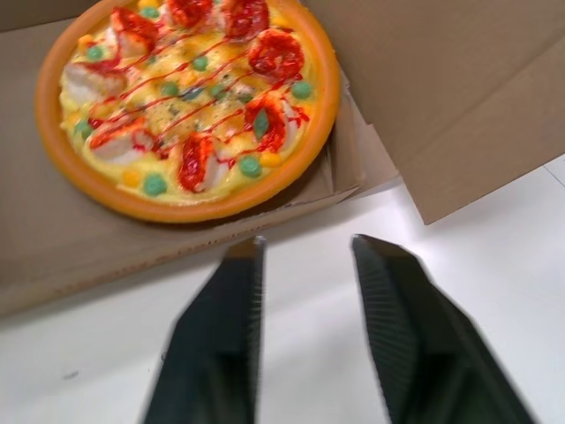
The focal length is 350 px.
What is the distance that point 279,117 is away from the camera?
179mm

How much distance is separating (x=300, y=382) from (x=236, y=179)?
9.6 centimetres

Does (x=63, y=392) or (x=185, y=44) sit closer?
(x=63, y=392)

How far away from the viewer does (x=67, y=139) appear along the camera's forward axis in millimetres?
181

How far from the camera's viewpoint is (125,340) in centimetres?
16.2

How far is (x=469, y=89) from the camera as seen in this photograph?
0.146 meters

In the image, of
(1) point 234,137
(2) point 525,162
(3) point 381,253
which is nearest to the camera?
(3) point 381,253

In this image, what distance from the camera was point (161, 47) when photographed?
0.199 meters

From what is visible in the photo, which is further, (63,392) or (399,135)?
(399,135)

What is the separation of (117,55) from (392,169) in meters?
0.172

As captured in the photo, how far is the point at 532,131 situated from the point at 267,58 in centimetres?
13.3

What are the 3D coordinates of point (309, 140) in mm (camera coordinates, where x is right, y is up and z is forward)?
(14, 39, 180)

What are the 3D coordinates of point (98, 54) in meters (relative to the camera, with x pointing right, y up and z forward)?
(-0.105, 0.092, 0.196)

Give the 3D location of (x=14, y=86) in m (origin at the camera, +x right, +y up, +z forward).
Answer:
(-0.176, 0.085, 0.226)

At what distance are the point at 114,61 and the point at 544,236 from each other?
26.9 centimetres

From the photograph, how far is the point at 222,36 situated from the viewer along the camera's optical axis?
0.659 feet

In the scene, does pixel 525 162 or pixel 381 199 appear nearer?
pixel 525 162

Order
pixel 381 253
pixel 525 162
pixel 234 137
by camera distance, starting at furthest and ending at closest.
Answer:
1. pixel 234 137
2. pixel 525 162
3. pixel 381 253

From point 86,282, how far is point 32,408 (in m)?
0.057

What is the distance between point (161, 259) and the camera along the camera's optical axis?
158 mm

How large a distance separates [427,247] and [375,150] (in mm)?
65

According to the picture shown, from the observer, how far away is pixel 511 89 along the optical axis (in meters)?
0.131

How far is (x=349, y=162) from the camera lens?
19.1cm
